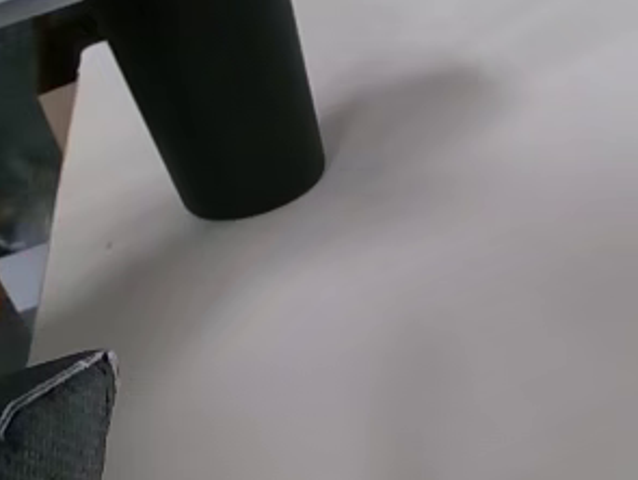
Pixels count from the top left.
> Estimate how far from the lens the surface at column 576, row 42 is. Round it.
39 centimetres.
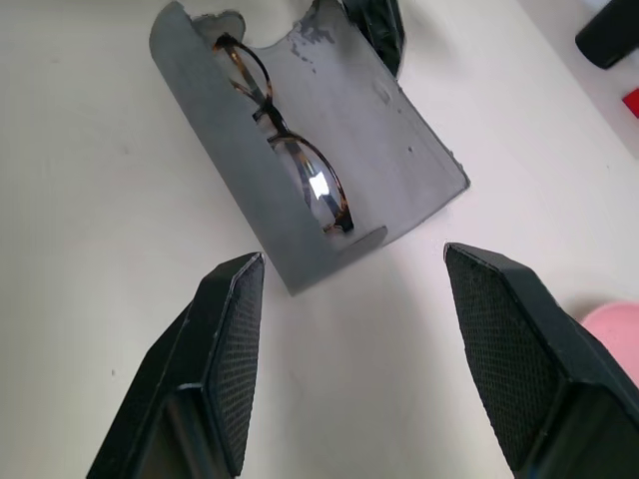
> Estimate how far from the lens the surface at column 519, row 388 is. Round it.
7 centimetres.
